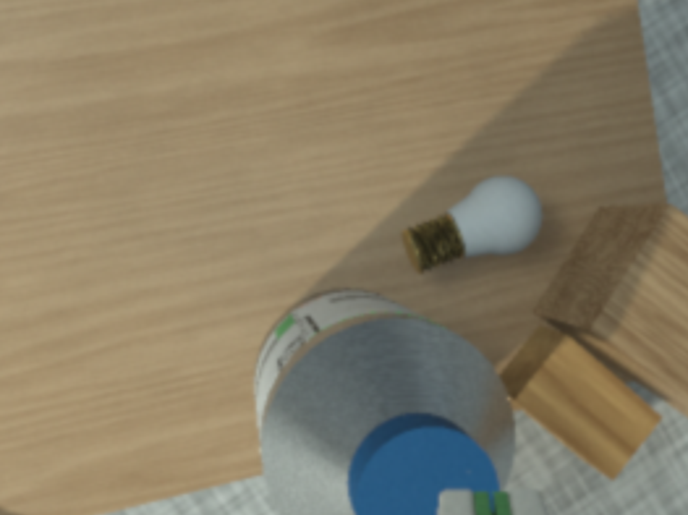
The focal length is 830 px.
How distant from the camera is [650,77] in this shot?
30.6cm

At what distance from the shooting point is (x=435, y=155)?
29.6cm

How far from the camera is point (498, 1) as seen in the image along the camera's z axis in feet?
0.97

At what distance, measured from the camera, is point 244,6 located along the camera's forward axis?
28.6 cm

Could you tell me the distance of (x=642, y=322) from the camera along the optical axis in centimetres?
25.4

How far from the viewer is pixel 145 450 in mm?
288

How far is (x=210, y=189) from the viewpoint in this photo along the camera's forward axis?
11.31 inches
